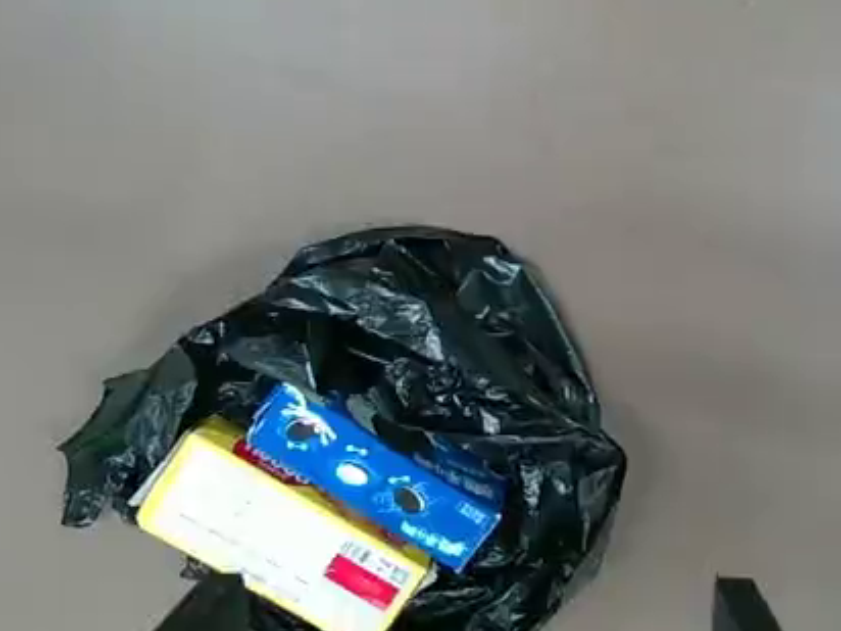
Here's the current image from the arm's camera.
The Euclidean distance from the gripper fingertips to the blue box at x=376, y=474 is 15.8 inches.
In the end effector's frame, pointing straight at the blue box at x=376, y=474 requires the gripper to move down.
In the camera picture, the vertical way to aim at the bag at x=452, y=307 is up.
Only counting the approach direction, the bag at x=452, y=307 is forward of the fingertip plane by 13.1 inches.
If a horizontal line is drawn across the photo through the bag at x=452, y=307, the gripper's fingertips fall below it.
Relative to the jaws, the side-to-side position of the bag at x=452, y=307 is 1.7 inches to the left.
